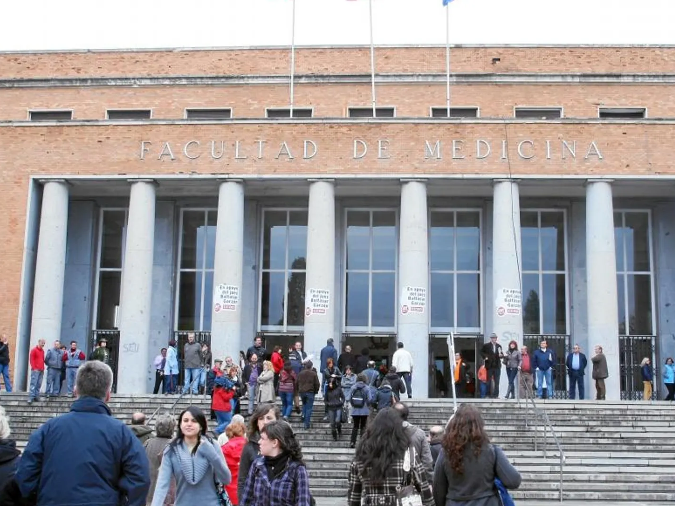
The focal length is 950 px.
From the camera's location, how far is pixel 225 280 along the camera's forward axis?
25561 millimetres

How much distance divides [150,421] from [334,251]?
8.34 metres

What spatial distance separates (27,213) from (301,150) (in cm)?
777

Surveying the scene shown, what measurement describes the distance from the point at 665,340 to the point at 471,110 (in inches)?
368

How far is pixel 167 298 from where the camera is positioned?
93.9ft

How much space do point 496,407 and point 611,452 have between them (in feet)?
10.7

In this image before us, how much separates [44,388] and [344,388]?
1027cm

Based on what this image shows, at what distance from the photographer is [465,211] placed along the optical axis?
28.7 metres

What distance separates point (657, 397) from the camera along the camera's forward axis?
26.7 meters

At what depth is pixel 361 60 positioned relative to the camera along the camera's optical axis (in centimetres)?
3124

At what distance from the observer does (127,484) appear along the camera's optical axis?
5267mm

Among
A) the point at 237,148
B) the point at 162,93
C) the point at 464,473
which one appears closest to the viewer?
the point at 464,473

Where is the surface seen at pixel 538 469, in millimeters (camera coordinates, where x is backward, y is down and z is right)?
(-16929, 3873, 3585)

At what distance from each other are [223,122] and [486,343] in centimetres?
933

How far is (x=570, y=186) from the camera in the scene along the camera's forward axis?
26.3m

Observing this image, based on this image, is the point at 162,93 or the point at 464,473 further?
the point at 162,93

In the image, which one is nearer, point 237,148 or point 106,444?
point 106,444

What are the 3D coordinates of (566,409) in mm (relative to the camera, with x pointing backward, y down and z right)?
(-21003, 3466, 5071)

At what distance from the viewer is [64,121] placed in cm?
2681

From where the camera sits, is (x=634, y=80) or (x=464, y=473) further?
(x=634, y=80)

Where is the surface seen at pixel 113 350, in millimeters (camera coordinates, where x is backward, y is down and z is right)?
(-28775, 2900, -6686)

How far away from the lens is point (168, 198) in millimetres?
28920

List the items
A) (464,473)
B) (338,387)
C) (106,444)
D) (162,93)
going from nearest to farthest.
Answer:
(106,444) < (464,473) < (338,387) < (162,93)
